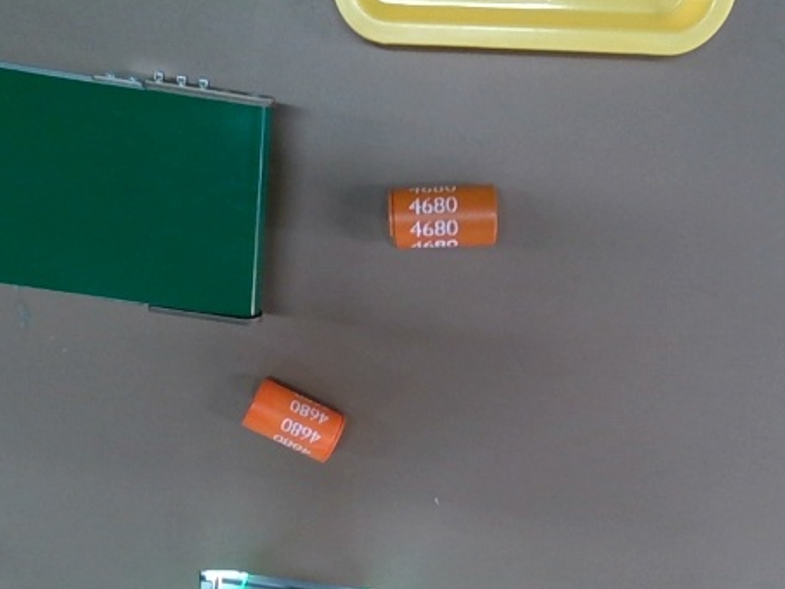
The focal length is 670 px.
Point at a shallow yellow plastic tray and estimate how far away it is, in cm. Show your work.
Position in the image: (602, 6)
Edge pixels: (338, 6), (730, 6)
Apparent span = 730 - 338 = 392 px
Physical span ~ 25.9 cm
Depth = focal length * physical span / apparent span = 670 * 25.9 / 392 = 44.3 cm
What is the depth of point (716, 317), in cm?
56.8
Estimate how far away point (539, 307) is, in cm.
56.8
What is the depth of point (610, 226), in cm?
53.4
